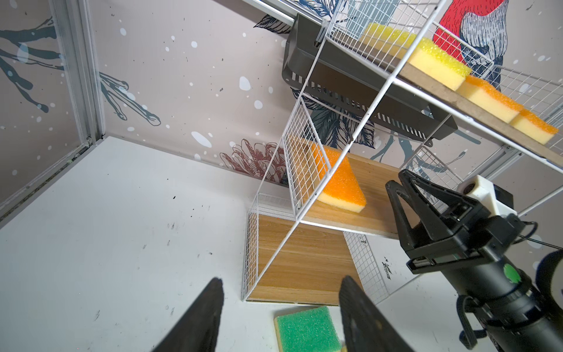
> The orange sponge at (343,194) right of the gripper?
yes
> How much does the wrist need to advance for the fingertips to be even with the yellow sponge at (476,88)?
15.4 cm
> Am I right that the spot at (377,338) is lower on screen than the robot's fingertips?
yes
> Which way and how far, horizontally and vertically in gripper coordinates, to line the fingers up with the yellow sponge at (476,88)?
20.5 cm right; 6.8 cm up
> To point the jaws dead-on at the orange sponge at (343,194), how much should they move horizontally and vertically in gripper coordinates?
8.9 cm right; 6.1 cm down
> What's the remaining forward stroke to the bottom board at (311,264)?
27.0 cm
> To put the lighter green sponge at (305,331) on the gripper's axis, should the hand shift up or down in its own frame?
down
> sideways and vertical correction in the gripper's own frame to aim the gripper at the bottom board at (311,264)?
8.0 cm right; 31.2 cm down
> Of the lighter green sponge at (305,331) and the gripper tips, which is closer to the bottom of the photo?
the lighter green sponge at (305,331)
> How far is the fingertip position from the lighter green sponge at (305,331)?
35.6 cm
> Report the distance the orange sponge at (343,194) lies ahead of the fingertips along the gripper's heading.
16.7 cm
